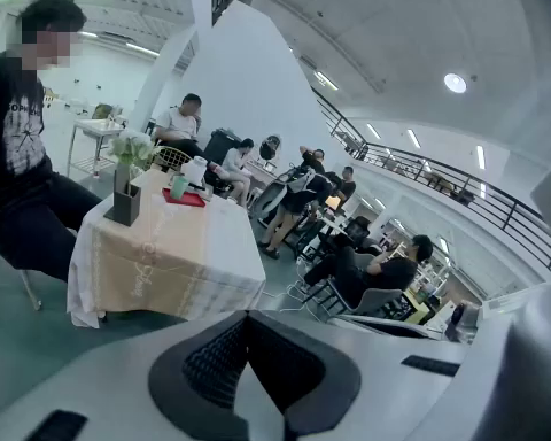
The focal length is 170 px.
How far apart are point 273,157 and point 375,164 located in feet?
10.81

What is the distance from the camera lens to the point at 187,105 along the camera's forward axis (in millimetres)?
1683

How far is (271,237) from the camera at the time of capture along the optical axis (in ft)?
7.32

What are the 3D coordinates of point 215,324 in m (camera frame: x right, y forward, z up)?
(-0.031, 0.080, -0.056)

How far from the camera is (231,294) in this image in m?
0.56

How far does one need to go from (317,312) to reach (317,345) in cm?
198.5

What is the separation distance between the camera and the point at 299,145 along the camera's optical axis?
12.797 ft

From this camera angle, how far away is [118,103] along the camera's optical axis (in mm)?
2683

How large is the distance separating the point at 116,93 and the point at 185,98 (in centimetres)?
330.6

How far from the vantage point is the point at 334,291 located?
4.816 ft

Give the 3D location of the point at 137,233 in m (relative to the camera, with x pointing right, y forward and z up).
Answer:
(-0.394, 0.398, -0.036)

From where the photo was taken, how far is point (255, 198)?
332.1cm

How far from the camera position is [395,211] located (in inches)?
174.69

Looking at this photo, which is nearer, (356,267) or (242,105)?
(356,267)

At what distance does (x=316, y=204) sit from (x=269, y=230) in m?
0.67

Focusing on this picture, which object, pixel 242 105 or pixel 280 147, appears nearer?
pixel 242 105

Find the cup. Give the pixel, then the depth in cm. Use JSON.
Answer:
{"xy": [178, 185], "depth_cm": 65.3}

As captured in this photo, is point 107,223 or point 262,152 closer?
point 107,223
